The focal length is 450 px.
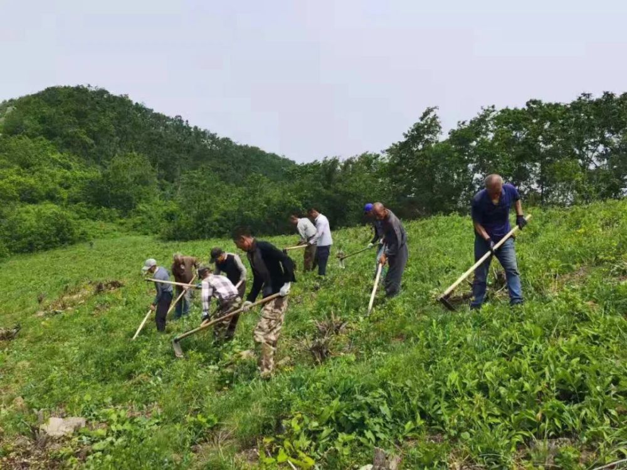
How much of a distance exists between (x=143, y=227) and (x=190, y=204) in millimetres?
6125

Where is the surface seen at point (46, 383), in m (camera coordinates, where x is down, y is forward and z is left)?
(2.19, 6.58, 3.95)

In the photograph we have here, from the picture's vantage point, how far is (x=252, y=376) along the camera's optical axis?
5449mm

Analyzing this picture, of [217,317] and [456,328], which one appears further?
[217,317]

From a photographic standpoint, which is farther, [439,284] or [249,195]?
[249,195]

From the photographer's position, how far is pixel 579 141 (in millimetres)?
33438

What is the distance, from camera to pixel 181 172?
76.3m

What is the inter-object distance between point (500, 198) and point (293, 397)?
357 centimetres

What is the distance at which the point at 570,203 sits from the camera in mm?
24234

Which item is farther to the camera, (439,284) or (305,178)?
(305,178)

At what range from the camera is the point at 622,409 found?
10.8 feet

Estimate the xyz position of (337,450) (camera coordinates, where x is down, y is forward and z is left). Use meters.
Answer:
(1.71, 3.53, -0.19)

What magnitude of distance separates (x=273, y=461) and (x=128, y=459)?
146 cm

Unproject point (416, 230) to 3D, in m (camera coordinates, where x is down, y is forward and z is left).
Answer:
(-0.16, 15.41, -3.57)

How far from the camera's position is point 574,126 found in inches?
1319

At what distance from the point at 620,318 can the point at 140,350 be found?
6.51 metres

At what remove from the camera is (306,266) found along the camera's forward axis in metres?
11.1

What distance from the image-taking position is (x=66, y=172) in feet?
190

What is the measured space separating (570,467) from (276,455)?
2201 millimetres

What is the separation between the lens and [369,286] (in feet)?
27.3

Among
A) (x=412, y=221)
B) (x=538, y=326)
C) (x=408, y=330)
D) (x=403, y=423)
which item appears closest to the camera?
(x=403, y=423)

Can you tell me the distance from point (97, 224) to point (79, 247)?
9594 mm

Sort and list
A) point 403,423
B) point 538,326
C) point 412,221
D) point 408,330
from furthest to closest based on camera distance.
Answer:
point 412,221, point 408,330, point 538,326, point 403,423
